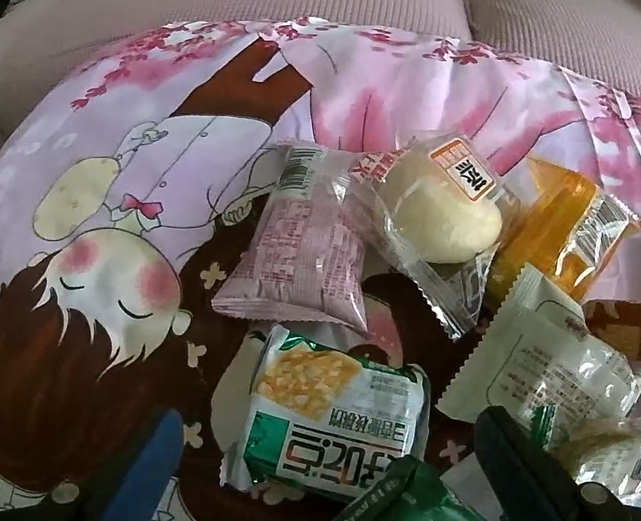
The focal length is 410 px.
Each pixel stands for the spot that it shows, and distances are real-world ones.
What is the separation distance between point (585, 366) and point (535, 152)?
0.156 meters

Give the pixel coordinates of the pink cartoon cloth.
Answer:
(78, 218)

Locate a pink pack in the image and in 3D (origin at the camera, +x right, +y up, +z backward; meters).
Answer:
[302, 250], at (-0.007, 0.004, -0.156)

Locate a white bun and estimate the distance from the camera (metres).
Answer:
(433, 211), 0.144 metres

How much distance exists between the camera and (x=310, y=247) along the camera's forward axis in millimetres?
156

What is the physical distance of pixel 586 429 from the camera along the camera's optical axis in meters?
0.113

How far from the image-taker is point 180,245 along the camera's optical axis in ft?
0.645

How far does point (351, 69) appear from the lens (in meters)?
0.268

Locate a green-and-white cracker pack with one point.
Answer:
(334,421)

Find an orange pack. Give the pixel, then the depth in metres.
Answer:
(565, 231), 0.145 metres

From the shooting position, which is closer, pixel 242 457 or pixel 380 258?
pixel 242 457

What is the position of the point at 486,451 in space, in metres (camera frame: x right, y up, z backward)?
(0.044, -0.049, -0.091)

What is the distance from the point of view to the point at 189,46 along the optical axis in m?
0.312

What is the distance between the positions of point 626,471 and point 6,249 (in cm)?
33.9

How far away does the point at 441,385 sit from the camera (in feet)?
0.513

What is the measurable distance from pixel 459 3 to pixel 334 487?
570 mm

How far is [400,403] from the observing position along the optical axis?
5.23 inches

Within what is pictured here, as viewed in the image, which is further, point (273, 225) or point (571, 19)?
point (571, 19)

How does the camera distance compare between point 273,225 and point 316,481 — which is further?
point 273,225

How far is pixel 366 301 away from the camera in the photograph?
7.07 inches

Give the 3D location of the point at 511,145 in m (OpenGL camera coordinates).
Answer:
(0.121, 0.076, -0.231)

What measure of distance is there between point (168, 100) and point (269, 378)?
21.9cm
